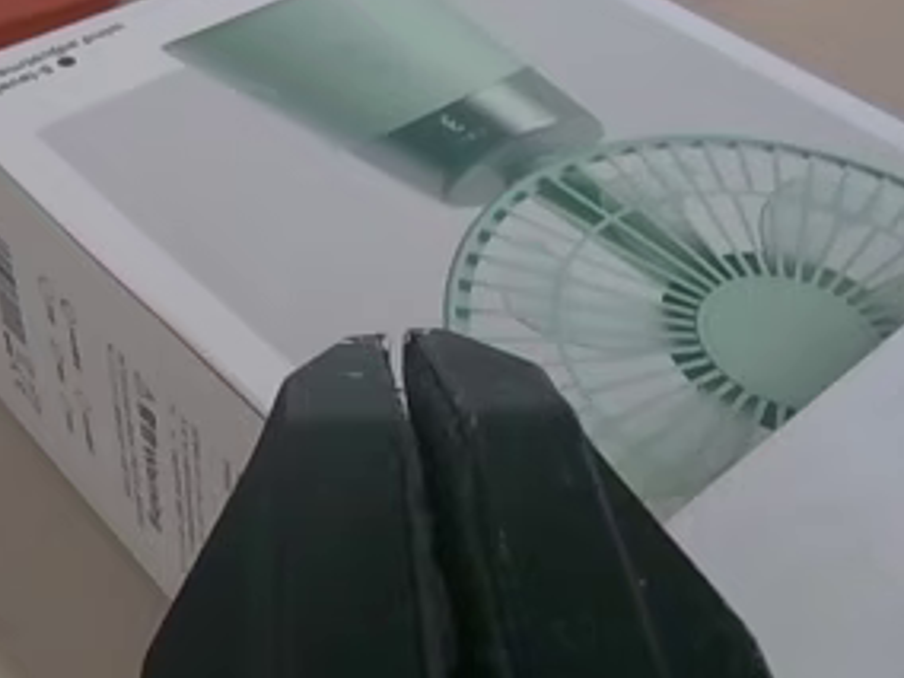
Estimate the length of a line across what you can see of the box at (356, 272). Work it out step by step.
Actual size ≈ 19.4 cm
Opposite edges: (1, 397), (855, 99)
Size in pixels = √((855 − 1)² + (397 − 99)²) = 904 px
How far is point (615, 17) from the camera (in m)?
0.28
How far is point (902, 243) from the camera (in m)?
0.23
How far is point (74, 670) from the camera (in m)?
0.26
